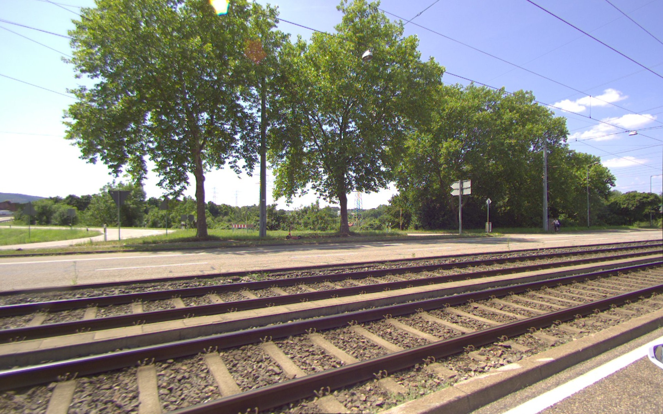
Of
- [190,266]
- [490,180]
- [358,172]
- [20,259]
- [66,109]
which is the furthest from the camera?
[490,180]

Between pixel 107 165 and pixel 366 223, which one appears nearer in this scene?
pixel 107 165

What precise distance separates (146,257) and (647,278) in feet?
49.8

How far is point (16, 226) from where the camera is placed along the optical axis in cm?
5342

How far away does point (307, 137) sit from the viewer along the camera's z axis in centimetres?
2987

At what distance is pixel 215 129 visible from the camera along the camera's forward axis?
23705 mm

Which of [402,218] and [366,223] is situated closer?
[366,223]

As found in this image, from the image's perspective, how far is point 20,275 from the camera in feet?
27.6

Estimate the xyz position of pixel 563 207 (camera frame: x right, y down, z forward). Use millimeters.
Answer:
(36705, -254, 54533)

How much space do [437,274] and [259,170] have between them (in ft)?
64.4

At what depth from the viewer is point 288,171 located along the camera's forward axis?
28463 mm

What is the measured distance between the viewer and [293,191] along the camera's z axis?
3224 cm

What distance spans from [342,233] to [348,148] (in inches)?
281

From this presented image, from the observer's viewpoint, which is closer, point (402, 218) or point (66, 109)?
point (66, 109)

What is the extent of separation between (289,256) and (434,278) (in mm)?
5778

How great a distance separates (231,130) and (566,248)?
19.5 m

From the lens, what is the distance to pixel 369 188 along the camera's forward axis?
991 inches

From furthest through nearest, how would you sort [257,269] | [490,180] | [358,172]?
[490,180] > [358,172] > [257,269]

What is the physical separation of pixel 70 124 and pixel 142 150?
5.09 m

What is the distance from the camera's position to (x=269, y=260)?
11.2 meters

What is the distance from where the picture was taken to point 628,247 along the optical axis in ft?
56.5

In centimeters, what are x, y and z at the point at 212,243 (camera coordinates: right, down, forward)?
(-617, 167, 1732)

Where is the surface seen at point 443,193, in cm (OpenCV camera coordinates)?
(1452, -210, 4492)
